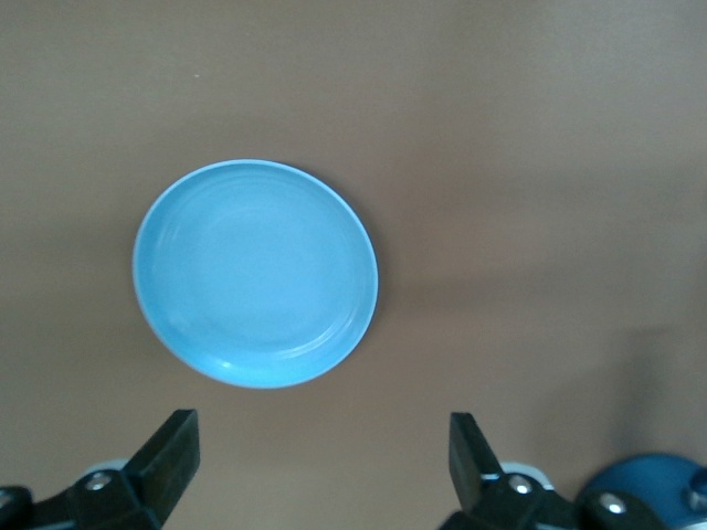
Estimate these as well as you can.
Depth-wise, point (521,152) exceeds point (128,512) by 25.0 centimetres.
